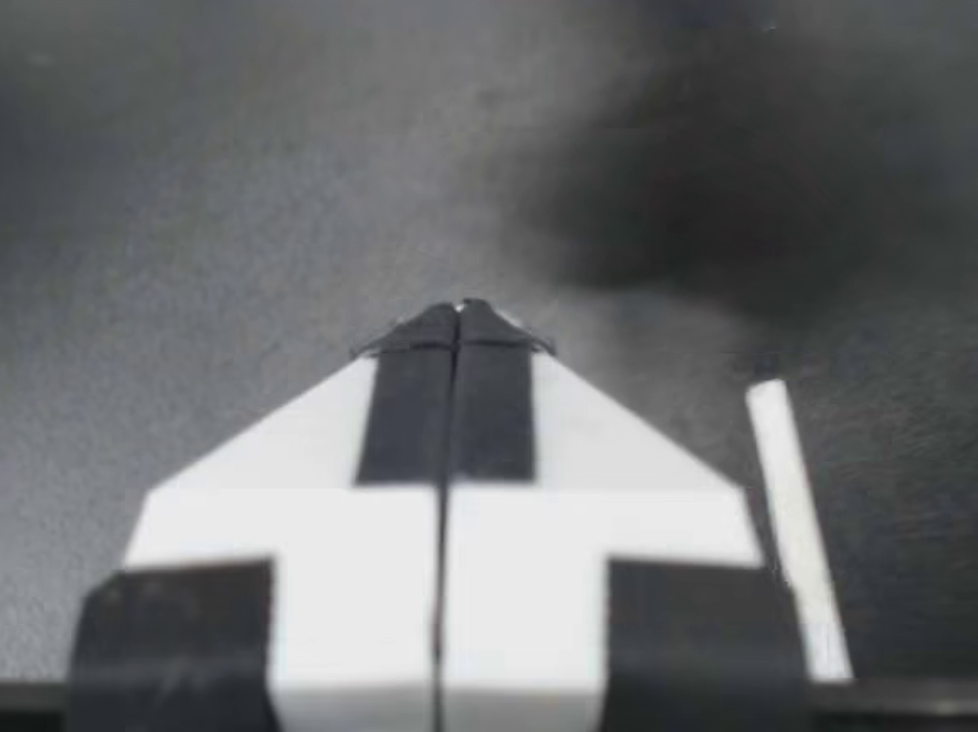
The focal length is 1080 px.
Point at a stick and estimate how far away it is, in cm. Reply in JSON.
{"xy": [794, 519], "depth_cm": 28.3}
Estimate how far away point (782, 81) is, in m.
0.362
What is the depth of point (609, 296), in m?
0.334
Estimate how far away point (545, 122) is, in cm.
37.9
